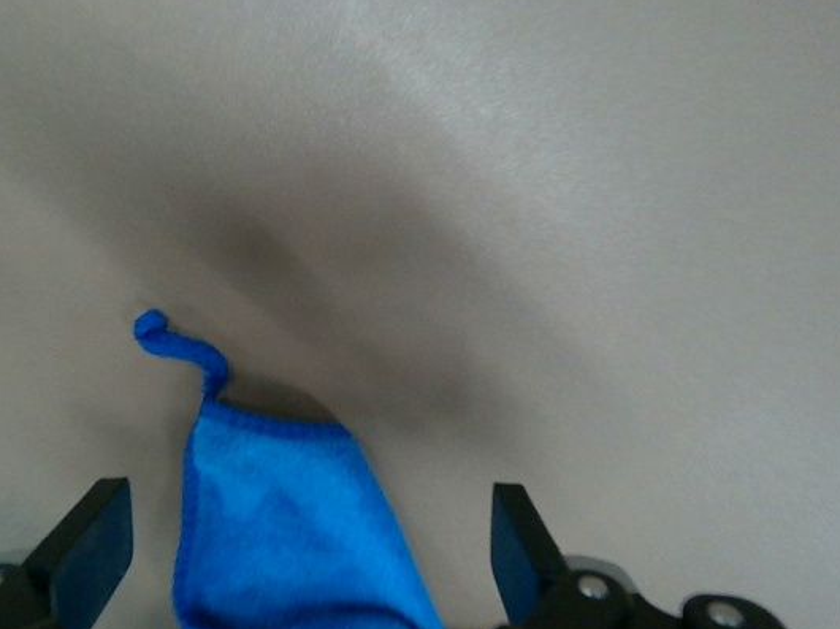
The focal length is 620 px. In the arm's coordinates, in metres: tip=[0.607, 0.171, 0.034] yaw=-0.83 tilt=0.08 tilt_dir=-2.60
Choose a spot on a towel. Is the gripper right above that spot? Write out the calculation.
Towel: at (295, 563)
Spot straight below the gripper: (323, 447)
Offset right in the image ≈ -0.011 m
Offset up in the image ≈ -0.046 m
Image right, in the arm's axes = (cos(yaw), sin(yaw)) = (cos(-0.83), sin(-0.83)) = (0.675, -0.738)
Image up, in the arm's axes = (-sin(yaw), cos(yaw)) = (0.738, 0.675)
Move = offset right × image right + offset up × image up = -0.011 × (0.675, -0.738) + (-0.046) × (0.738, 0.675) = (-0.041, -0.023) m
New position = tip + move = (0.607, 0.171) + (-0.041, -0.023) = (0.566, 0.148) m
Length of the move = √((-0.041)² + (-0.023)²) = 0.047 m
Lined up (within 0.02 m)? 0.047 ≥ 0.02, so no
